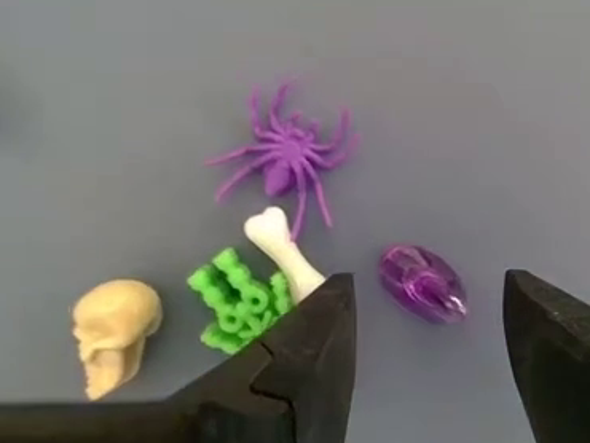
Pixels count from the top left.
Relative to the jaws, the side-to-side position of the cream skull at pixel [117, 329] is 0.06 m left.
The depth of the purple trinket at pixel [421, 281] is 0.13 m.
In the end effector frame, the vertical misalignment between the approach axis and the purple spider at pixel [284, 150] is 0.03 m up.
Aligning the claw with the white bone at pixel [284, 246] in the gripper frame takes 0.03 m left and 0.01 m up.
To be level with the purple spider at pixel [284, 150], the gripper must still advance 0.02 m.
